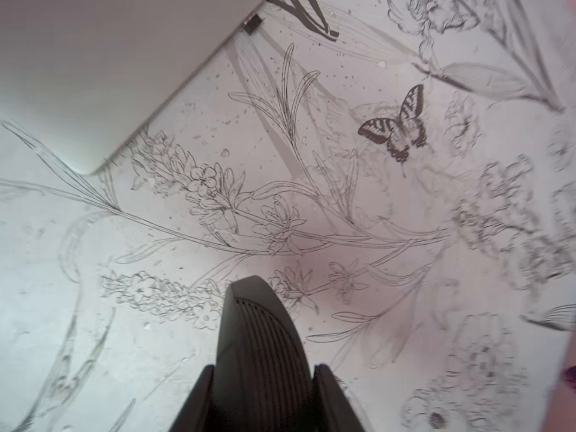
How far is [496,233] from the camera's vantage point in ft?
1.14

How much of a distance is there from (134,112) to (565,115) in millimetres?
505

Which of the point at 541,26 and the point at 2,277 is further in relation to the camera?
the point at 541,26

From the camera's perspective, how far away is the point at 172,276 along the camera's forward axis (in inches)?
8.12

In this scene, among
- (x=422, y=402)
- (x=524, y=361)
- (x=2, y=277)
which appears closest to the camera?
(x=2, y=277)

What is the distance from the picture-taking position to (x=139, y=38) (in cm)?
18.9

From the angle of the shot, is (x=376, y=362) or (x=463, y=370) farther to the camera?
(x=463, y=370)

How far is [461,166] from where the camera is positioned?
324mm

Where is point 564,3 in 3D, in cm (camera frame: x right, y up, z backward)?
(35.0, 25.2, -39.9)

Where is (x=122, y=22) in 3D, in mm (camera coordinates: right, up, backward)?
(-111, 120, -185)

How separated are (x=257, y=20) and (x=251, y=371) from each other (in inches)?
9.36

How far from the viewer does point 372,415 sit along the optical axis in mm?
279

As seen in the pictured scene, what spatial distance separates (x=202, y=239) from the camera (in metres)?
0.21

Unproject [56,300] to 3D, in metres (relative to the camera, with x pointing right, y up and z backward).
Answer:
(-0.152, -0.052, -0.177)

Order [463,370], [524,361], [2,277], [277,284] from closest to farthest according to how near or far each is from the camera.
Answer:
[2,277], [277,284], [463,370], [524,361]

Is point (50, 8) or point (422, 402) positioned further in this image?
point (422, 402)

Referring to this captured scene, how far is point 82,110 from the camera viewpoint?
0.18m

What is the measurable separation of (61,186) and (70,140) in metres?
0.03

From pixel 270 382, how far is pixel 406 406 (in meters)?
0.28

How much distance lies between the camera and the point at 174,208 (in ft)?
0.68

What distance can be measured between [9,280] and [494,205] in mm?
445

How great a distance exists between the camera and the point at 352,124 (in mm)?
269

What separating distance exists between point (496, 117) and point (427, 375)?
0.904 ft
